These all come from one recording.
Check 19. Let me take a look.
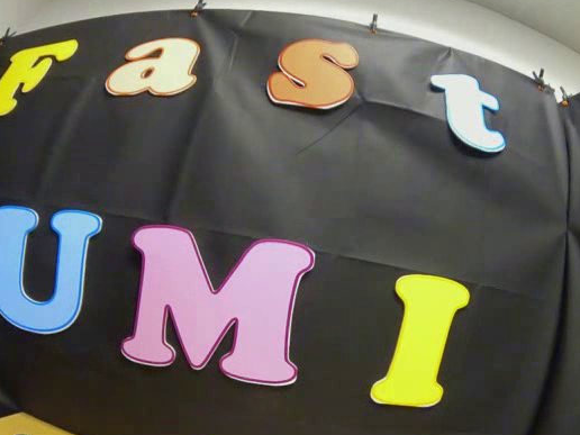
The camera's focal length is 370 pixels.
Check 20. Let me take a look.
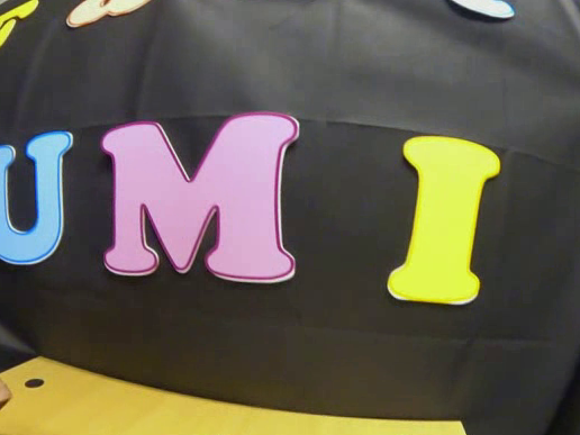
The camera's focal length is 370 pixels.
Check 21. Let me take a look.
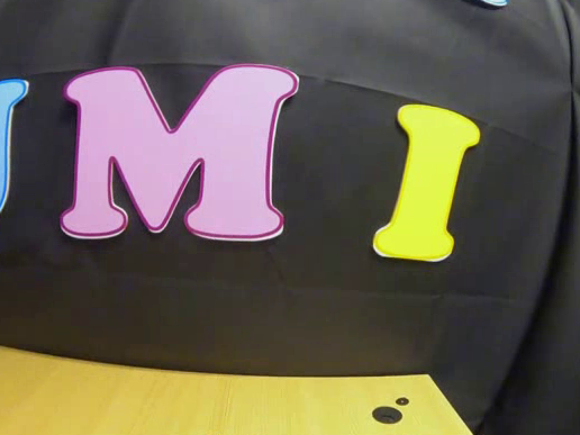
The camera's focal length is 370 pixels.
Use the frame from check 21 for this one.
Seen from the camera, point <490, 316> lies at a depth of 0.634 meters.
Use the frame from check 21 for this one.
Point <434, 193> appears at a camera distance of 0.575 meters.
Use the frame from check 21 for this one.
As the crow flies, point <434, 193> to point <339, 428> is 0.468 meters.
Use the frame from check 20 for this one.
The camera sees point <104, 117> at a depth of 0.609 meters.
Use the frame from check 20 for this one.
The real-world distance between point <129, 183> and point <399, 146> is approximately 0.460 meters.
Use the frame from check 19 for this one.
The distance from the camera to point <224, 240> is 0.676 meters.
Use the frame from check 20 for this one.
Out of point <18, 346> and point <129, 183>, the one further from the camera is point <18, 346>.
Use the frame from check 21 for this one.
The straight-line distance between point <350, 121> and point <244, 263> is 0.304 meters.
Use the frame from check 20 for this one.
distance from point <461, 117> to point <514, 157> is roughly 0.117 meters
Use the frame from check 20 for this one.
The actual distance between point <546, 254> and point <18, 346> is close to 1.253 meters.
